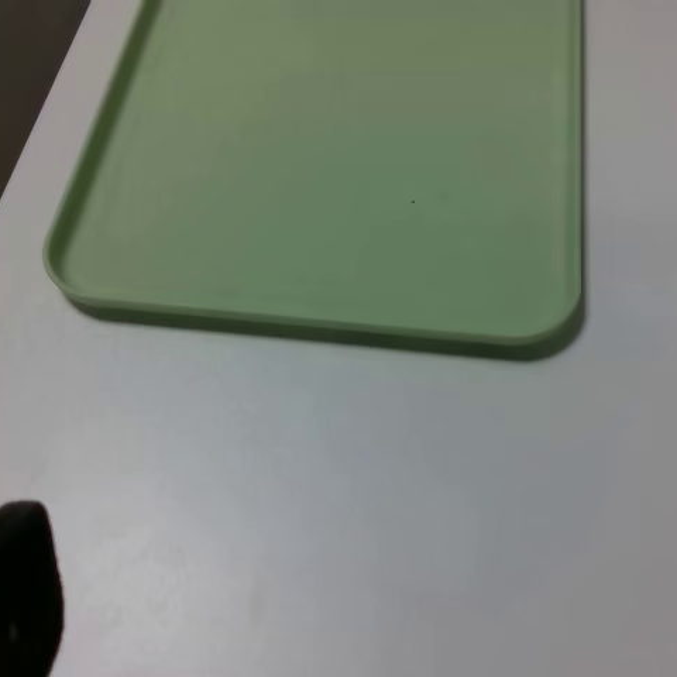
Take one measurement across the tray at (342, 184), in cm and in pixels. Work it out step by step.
Real size ~ 26.9 cm
Edge pixels: (75, 177), (583, 179)
Apparent size = sqrt((583 - 75)**2 + (179 - 177)**2) = 508 px
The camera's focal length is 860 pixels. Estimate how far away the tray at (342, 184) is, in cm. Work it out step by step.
Depth = focal length * real size / apparent size = 860 * 26.9 / 508 = 45.5 cm
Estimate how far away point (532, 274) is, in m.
0.427
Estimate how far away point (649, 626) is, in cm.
34.0
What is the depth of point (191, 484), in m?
0.374
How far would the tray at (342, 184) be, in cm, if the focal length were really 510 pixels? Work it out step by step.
Depth = focal length * real size / apparent size = 510 * 26.9 / 508 = 27.0 cm
